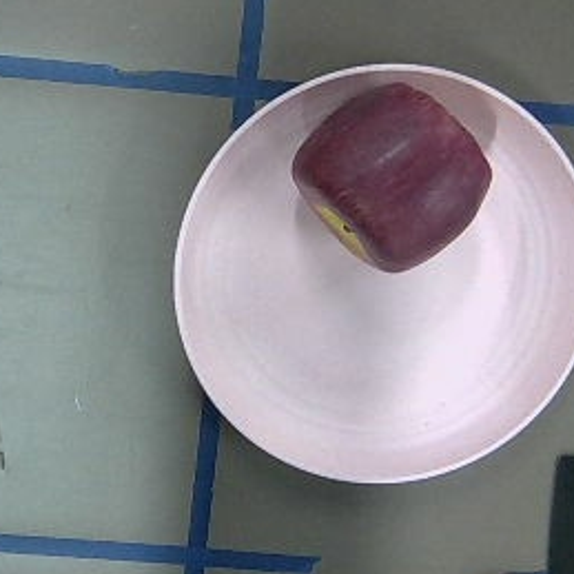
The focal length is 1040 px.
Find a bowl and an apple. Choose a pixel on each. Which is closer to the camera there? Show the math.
Bowl: at (362, 373), depth: about 50.9 cm
Apple: at (388, 171), depth: about 42.0 cm
Comparison: 42.0 < 50.9
Closer: apple
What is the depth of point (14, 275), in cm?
50.2
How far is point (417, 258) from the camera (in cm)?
43.4
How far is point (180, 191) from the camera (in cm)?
49.7
